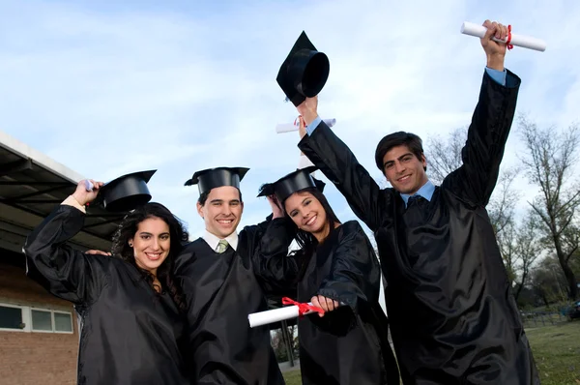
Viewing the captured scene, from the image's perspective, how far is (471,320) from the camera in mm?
2639

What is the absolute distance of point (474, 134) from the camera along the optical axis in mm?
2795

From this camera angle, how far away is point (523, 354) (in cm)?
260

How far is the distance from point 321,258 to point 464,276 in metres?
0.85

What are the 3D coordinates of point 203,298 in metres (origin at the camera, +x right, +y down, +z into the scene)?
(-0.51, 0.62, 3.10)

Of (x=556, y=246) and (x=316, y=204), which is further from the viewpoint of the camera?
(x=556, y=246)

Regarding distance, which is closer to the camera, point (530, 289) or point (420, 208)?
point (420, 208)

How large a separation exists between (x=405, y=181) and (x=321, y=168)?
1.71 ft

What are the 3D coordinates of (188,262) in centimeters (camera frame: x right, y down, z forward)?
(-63, 43, 327)

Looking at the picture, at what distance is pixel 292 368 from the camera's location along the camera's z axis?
25922 mm

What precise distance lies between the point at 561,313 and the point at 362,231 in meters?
26.5

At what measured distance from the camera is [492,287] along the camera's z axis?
271 cm

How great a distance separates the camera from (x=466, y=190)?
2.88m

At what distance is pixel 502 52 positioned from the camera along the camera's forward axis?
2.73 meters

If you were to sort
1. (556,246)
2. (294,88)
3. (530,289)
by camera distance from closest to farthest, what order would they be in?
(294,88) → (556,246) → (530,289)

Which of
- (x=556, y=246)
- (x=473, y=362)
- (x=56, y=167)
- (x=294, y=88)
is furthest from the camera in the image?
(x=556, y=246)

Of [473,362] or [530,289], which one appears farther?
[530,289]

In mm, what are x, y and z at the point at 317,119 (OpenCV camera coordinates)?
(170, -450, 3254)

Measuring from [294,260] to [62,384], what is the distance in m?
11.5

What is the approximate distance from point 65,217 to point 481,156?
2.26 metres

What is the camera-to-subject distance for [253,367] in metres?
2.99

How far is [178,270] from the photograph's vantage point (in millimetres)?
3252

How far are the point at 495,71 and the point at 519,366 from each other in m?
1.48
